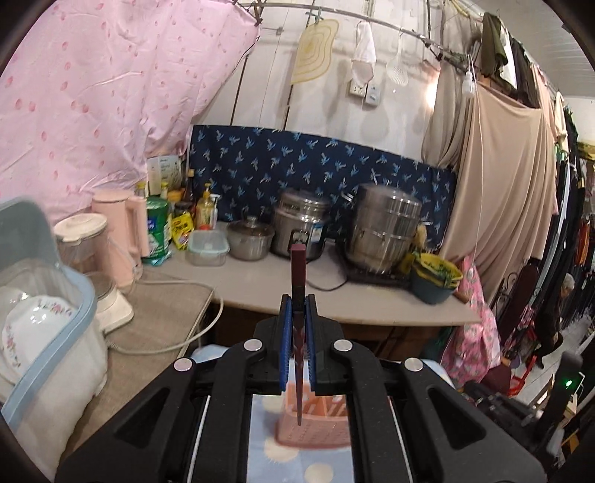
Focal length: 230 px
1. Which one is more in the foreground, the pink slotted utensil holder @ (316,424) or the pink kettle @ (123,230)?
the pink slotted utensil holder
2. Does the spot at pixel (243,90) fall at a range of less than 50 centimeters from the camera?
no
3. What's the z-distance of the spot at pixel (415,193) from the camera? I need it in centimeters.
111.1 centimeters
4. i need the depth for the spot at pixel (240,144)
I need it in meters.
1.025 meters
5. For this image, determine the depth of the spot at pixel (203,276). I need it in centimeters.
69.4 centimeters
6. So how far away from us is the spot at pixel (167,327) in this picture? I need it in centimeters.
42.5 centimeters
